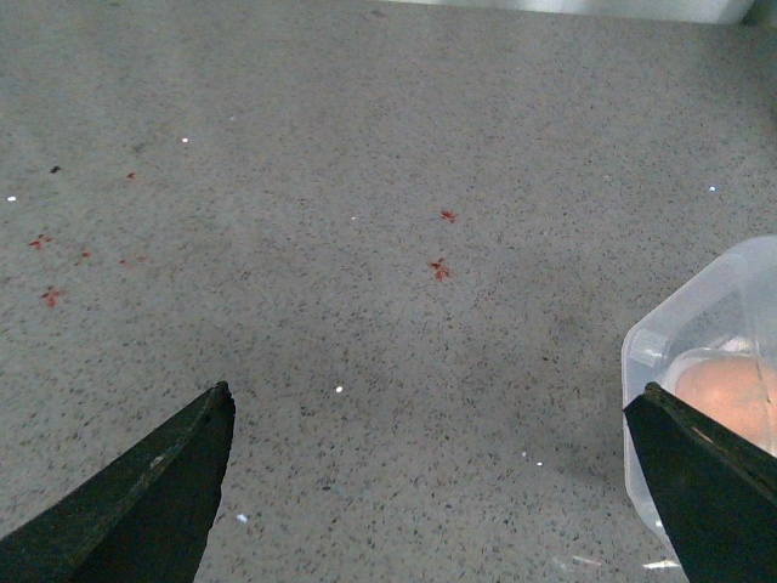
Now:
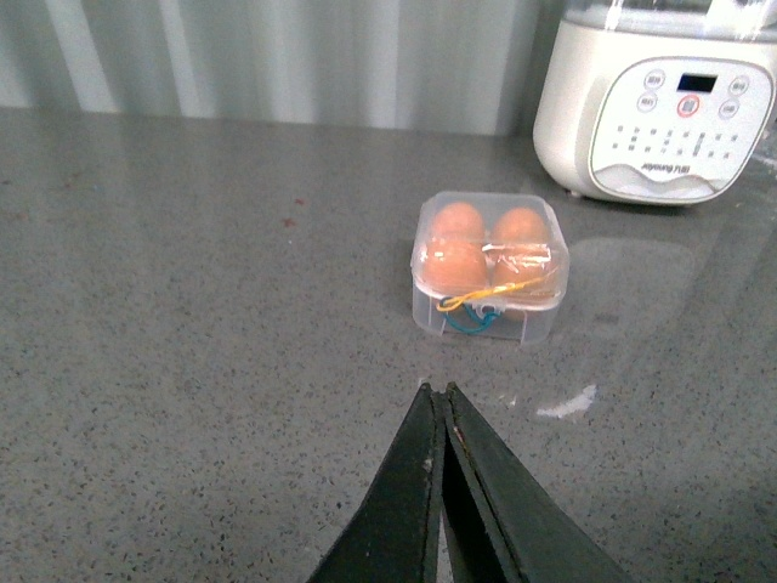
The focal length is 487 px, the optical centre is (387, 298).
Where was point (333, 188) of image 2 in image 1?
[490, 179]
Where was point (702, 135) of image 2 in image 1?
out of view
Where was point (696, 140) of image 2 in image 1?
out of view
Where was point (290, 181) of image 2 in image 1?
[427, 161]
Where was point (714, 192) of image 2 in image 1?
out of view
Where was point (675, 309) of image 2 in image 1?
out of view
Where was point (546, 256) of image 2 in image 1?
out of view
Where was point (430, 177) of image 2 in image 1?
[627, 147]
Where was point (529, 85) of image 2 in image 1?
out of view
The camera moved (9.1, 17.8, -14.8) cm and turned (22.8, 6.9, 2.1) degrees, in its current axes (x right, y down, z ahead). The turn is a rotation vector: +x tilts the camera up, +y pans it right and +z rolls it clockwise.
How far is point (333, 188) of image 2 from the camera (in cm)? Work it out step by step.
Same point in image 1: (490, 179)
Lens distortion: small
With the camera's turn undone = (490, 179) rotated by (-22.8, -6.9, -2.1) degrees = (427, 374)
Disparity in y = 374 - 188 = 186 px
Pixels from centre = 374 - 298 = 76 px
Depth = (focal length * move down - pixels from centre * move ahead) / disparity = (487 * 17.8 - 76 * (-14.8)) / 186 = (8668.6 - (-1124.8)) / 186 = 9793.4 / 186 = 52.7 cm
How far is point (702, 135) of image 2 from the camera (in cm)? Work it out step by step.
Same point in image 1: out of view, so can't triangulate
Depth: about 45.3 cm
